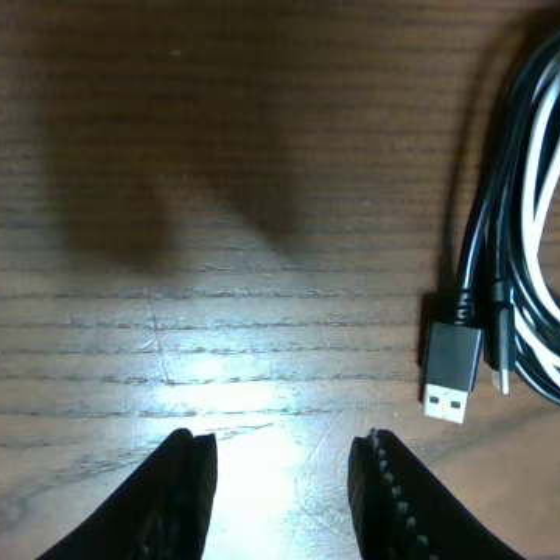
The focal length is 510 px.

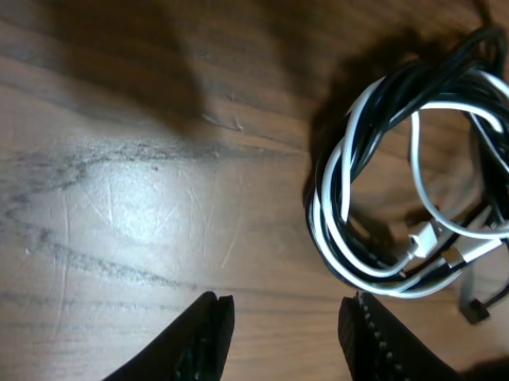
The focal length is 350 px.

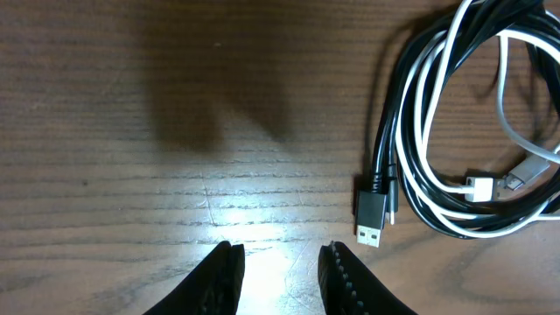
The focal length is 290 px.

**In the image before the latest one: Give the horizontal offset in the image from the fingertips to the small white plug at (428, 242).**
Right by 7.5 cm

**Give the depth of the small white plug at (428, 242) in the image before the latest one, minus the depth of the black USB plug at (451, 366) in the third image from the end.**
3.8 cm

